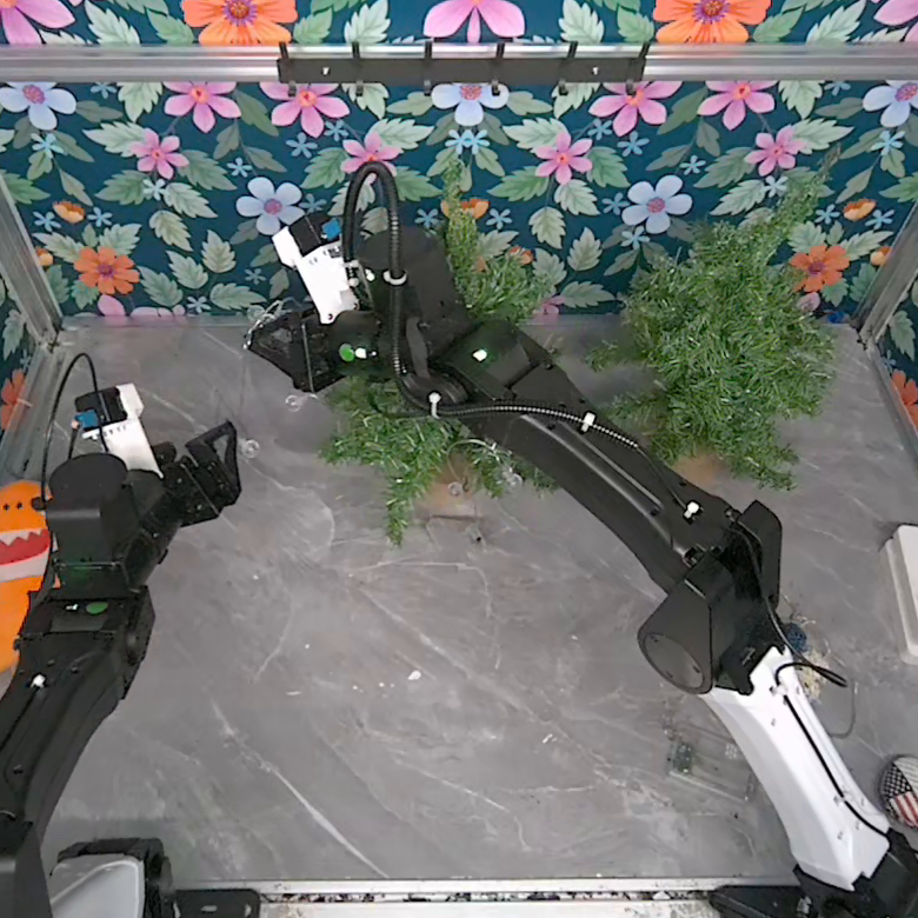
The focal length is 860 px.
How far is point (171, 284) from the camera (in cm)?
121.3
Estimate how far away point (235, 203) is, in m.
1.118
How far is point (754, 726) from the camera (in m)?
0.620
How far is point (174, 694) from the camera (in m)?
0.898
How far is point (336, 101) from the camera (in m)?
1.005
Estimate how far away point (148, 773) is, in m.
0.846
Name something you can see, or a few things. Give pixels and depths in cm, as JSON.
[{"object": "black hook rail", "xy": [294, 71], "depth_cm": 93.3}]
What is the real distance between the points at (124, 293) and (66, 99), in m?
0.305
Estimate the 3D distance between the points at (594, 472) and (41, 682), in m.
0.392
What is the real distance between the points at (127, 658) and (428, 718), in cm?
35.8
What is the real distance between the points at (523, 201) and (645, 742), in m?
0.660
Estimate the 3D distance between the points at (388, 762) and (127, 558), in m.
0.365
